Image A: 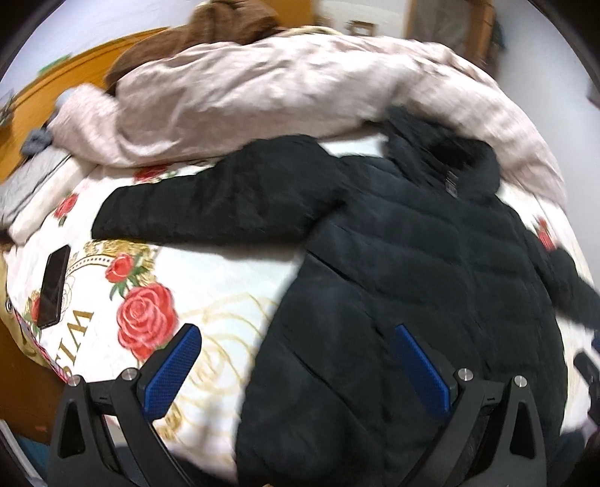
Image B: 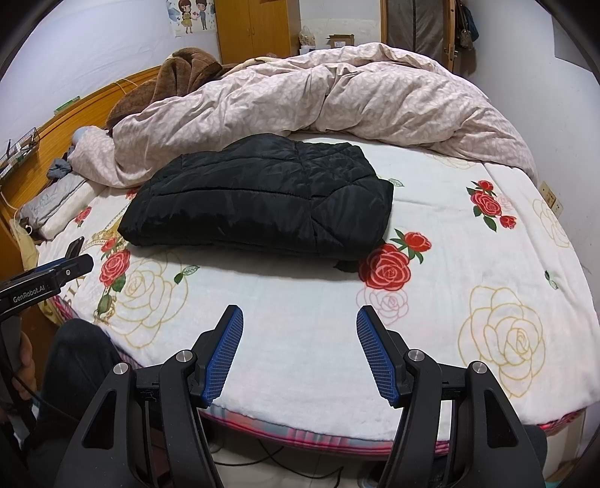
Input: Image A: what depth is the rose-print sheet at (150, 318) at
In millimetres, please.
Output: The depth is 224 mm.
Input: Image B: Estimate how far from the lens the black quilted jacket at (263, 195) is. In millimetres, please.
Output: I'd say 310 mm.
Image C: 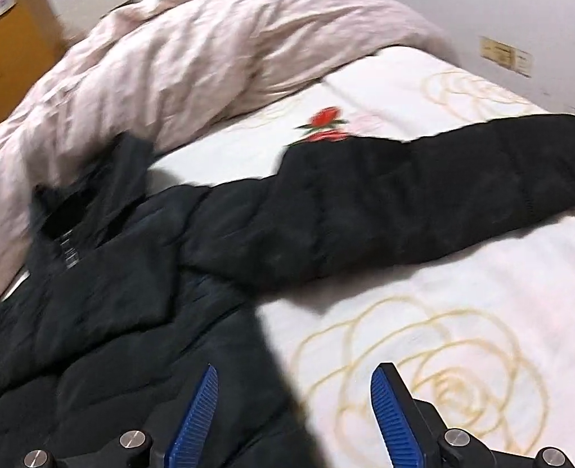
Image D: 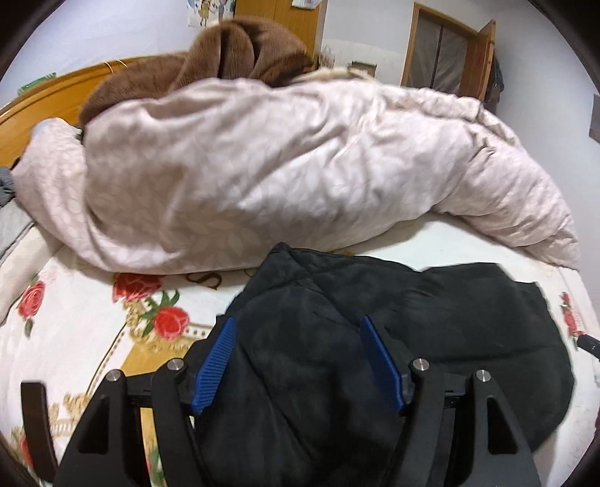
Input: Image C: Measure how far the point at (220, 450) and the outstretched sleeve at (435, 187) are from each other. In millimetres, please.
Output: 276 mm or so.
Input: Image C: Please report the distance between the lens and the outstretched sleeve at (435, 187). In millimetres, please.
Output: The depth is 293 mm.
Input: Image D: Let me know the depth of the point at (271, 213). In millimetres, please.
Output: The depth is 244 mm.
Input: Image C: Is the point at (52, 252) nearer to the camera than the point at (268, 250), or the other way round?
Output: Going with the point at (268, 250).
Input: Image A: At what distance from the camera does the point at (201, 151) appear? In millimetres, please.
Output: Estimated at 386 mm.
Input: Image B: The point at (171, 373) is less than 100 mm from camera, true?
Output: yep
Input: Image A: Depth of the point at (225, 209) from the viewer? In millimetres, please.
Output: The depth is 274 mm.
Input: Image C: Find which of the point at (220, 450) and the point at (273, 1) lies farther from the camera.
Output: It's the point at (273, 1).
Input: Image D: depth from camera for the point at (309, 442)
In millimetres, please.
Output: Depth: 111 mm.
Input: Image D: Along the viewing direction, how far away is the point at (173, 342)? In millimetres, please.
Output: 227 mm.
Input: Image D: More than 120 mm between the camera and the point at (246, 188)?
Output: yep
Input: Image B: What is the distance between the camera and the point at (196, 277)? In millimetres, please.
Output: That's 348 mm.
